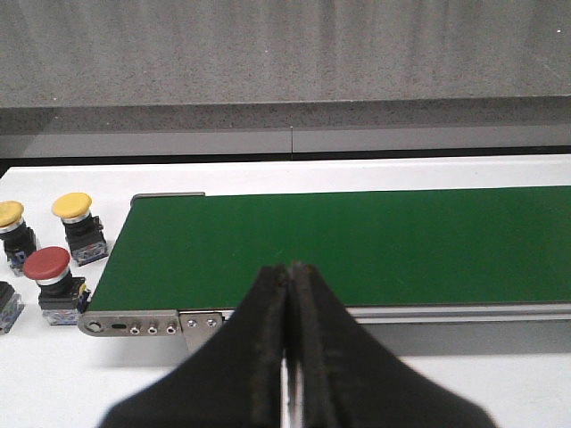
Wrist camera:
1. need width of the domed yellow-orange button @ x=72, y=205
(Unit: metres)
0.037 metres.
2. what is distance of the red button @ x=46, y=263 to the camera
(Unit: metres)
0.388 metres.
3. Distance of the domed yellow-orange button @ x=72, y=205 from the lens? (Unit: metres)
0.453 metres.
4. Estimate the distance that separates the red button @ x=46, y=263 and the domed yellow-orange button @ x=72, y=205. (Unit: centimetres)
8.2 centimetres.
